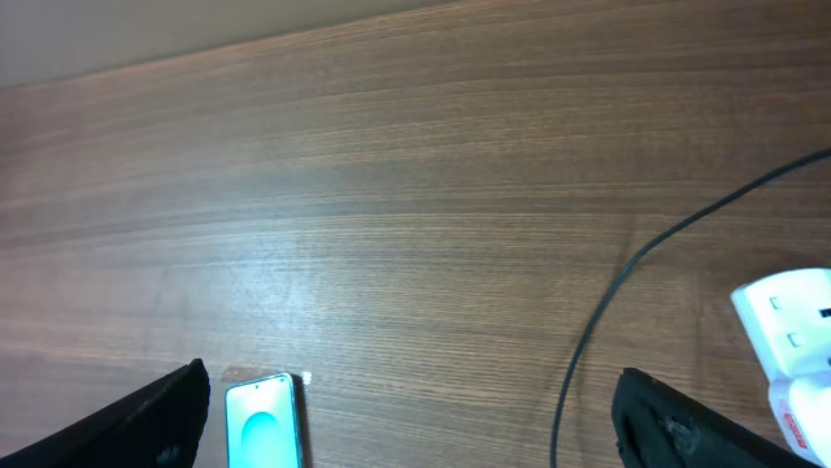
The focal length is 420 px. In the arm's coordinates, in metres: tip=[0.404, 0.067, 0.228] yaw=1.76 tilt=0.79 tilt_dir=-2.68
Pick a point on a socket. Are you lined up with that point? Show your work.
Socket: at (793, 341)
Going straight down, the gripper lands at: (496, 380)
Error right in the image: about 0.177 m
Error up in the image: about 0.023 m
Image right, in the arm's axes = (cos(yaw), sin(yaw)) = (cos(1.76), sin(1.76)) = (-0.188, 0.982)
Image up, in the arm's axes = (-sin(yaw), cos(yaw)) = (-0.982, -0.188)
Move = error right * image right + error up * image up = 0.177 * (-0.188, 0.982) + 0.023 * (-0.982, -0.188) = (-0.056, 0.169) m
Goal = tip + move = (0.404, 0.067) + (-0.056, 0.169) = (0.348, 0.236) m
Distance to move = sqrt((-0.056)^2 + 0.169^2) = 0.178 m
Lined up (within 0.02 m)? 0.178 >= 0.02, so no
